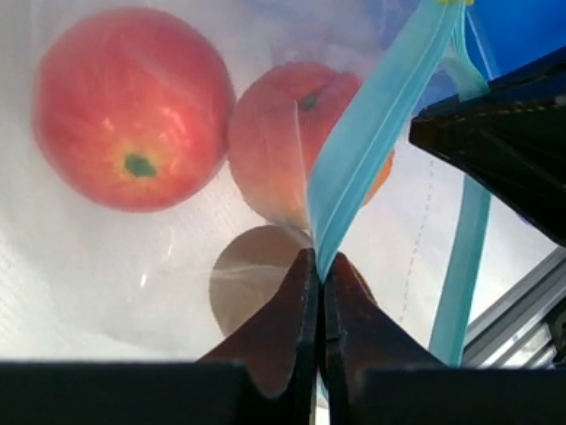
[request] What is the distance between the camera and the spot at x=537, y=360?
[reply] About 51.8 centimeters
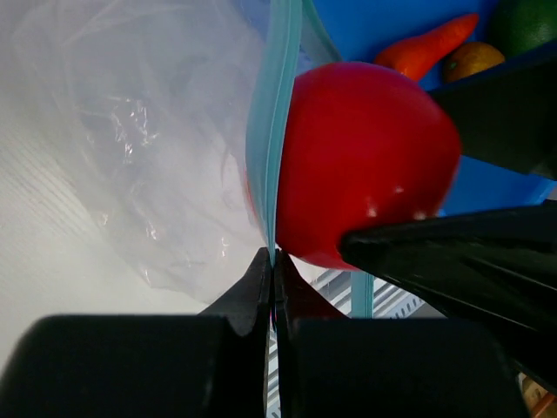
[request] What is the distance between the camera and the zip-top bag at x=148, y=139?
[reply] About 27.2 centimeters
